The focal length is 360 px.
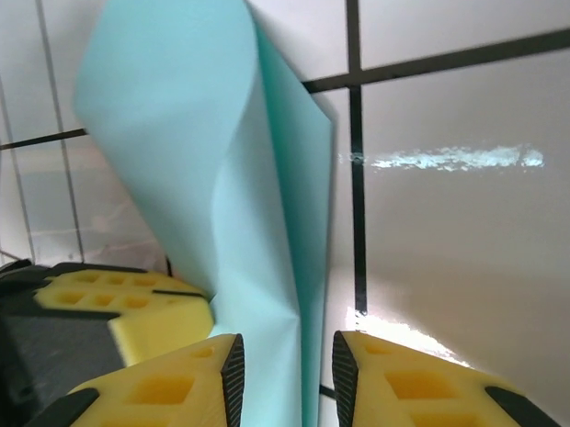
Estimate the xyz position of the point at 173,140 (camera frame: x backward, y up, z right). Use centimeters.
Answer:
(-14.9, 3.0, -4.6)

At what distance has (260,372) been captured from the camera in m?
0.133

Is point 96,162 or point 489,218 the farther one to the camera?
point 96,162

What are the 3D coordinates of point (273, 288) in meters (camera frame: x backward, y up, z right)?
(-0.121, -0.025, -0.004)

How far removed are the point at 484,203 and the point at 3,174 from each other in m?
0.373

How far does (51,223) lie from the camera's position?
260 millimetres

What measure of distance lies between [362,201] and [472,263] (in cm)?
3.2

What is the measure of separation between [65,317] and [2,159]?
0.266m

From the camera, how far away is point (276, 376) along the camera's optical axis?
0.127 metres

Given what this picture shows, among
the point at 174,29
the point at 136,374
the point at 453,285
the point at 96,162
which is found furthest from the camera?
the point at 96,162

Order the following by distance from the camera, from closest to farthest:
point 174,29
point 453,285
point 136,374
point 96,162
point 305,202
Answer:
point 136,374 < point 453,285 < point 305,202 < point 174,29 < point 96,162

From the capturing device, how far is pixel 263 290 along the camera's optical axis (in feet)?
0.404

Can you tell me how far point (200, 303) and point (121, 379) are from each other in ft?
0.260

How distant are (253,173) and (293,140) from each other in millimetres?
17

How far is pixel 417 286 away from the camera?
0.319ft

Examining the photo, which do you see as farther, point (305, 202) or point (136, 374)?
point (305, 202)

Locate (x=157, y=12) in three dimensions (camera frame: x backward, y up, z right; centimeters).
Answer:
(-14.1, 7.9, -5.0)

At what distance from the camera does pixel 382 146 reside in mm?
96

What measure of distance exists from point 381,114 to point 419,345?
64mm

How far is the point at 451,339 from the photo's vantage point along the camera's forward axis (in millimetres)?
94

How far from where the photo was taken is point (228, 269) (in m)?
0.131

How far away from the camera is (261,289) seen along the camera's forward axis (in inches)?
4.87
